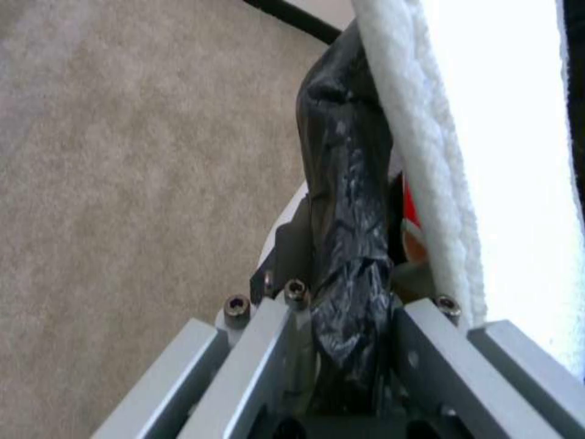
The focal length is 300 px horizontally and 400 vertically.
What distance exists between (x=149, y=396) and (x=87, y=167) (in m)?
0.569

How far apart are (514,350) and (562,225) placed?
0.060 m

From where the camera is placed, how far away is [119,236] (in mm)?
488

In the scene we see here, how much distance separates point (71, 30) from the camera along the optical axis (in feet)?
2.140

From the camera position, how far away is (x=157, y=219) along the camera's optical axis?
1.722 ft

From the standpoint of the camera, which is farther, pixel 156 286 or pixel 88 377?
pixel 156 286

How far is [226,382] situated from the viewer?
0.222 feet

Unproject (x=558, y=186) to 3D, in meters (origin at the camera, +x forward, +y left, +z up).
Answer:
(0.106, -0.096, 0.008)

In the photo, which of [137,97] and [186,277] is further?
[137,97]

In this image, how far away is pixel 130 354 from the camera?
0.423 metres

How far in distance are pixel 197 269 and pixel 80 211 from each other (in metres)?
0.199

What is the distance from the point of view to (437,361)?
2.95 inches

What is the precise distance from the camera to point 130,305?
45.1cm

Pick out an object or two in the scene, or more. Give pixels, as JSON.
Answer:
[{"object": "slipper", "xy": [487, 153]}]

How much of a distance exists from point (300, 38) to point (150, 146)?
59.5 centimetres

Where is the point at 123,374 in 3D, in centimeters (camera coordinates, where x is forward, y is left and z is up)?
(41.0, 23.2, -16.1)

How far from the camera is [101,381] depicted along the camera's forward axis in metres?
0.398

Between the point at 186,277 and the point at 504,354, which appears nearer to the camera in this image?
the point at 504,354
